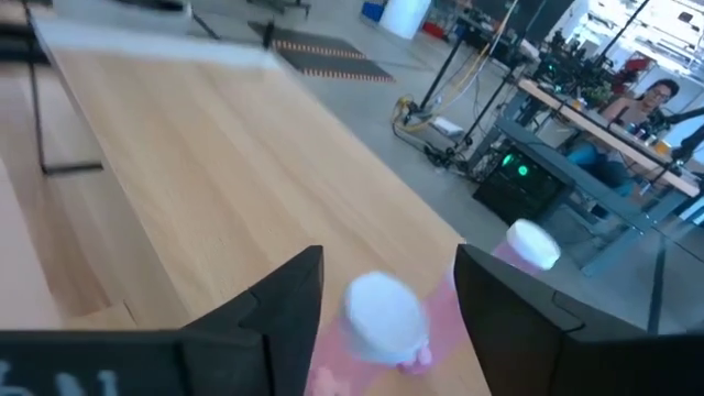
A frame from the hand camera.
The white cap at <529, 238> appears at a camera distance of 7 in.
From the hand's current position, the white cap at <529, 238> is to the right.
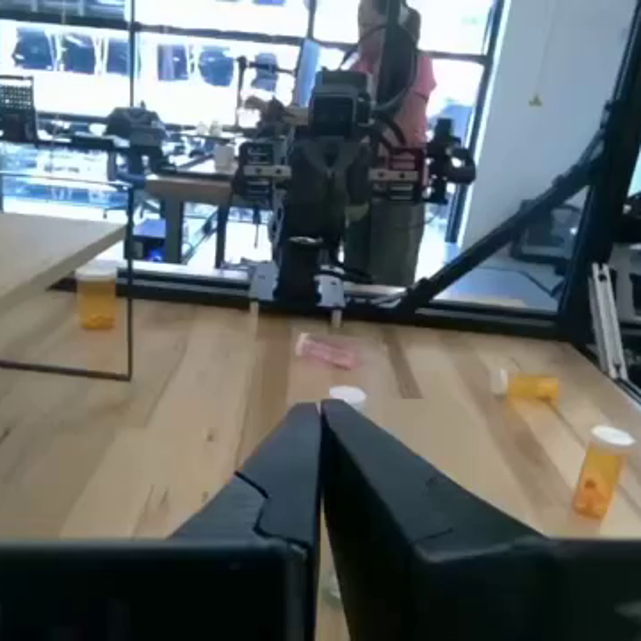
The orange medicine bottle at <608, 447> appears at a camera distance of 15 in.
From the hand's current position, the orange medicine bottle at <608, 447> is to the right.
